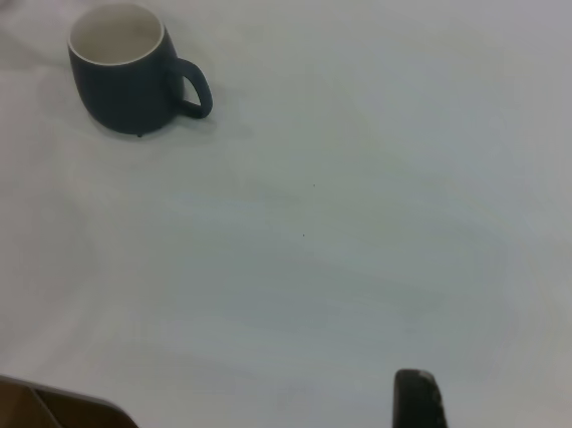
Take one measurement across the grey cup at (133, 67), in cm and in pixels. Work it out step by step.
Physical span: about 9.2 cm
Edge pixels: (75, 84), (175, 55)
Apparent span = sqrt((175 - 75)^2 + (84 - 55)^2) = 104 px
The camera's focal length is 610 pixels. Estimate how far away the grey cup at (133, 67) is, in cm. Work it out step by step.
Depth = focal length * physical span / apparent span = 610 * 9.2 / 104 = 54.0 cm
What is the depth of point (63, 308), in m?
0.494
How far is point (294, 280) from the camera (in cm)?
51.0
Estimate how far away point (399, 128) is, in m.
0.592
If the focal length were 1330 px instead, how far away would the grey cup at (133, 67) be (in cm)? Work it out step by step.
Depth = focal length * physical span / apparent span = 1330 * 9.2 / 104 = 117.7 cm
